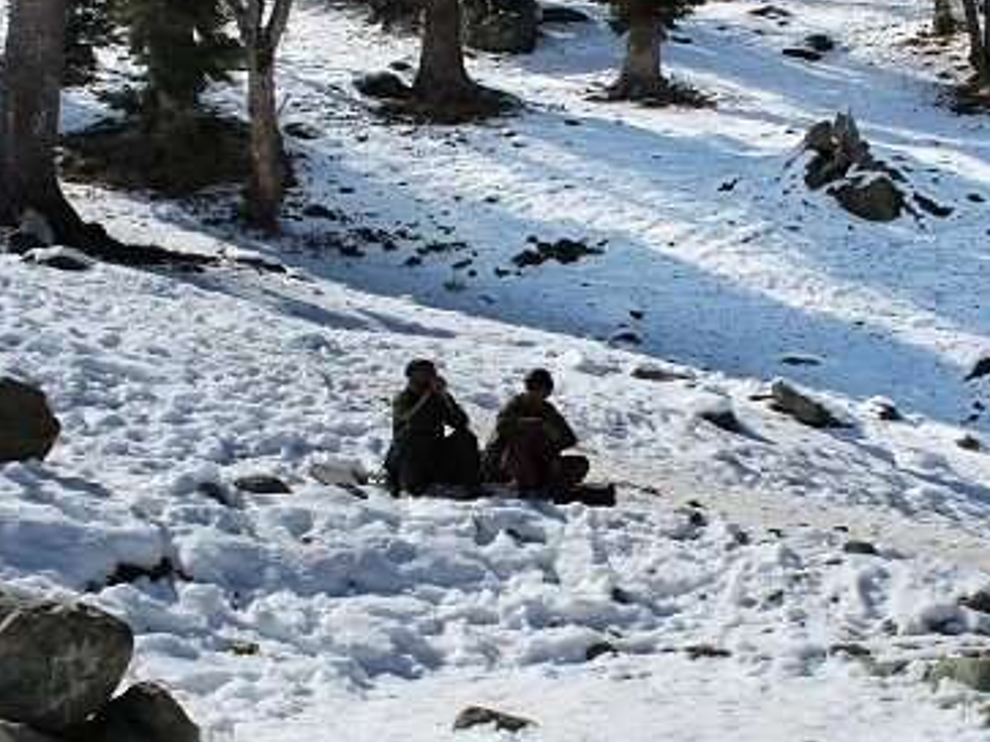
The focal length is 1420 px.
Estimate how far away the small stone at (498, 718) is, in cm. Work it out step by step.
Endpoints: (454, 720), (534, 722)
True span ~ 35.0 cm
Apparent span = sqrt((534 - 454)**2 + (722 - 720)**2) = 80 px
Depth = focal length * true span / apparent span = 1420 * 35.0 / 80 = 621.2 cm
